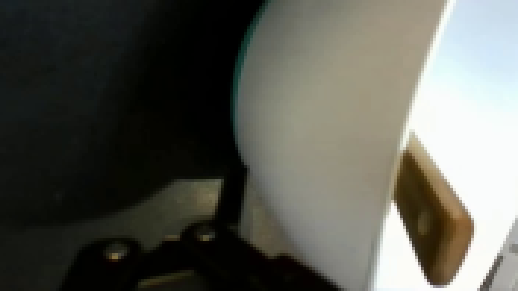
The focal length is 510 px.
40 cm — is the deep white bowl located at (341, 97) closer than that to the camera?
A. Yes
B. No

A

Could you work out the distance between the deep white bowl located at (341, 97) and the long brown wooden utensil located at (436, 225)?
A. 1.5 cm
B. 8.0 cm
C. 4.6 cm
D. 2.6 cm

B

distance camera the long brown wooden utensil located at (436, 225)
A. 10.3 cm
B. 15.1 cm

B

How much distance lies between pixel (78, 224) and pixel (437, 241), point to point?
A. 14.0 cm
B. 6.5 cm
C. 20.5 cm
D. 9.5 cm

C

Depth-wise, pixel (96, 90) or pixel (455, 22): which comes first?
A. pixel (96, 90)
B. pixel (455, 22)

A

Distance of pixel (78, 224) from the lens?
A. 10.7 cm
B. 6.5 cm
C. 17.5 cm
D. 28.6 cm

D

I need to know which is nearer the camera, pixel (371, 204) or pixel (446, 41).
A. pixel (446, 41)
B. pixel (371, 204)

B

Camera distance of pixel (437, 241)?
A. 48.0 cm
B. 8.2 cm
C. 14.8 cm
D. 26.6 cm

C

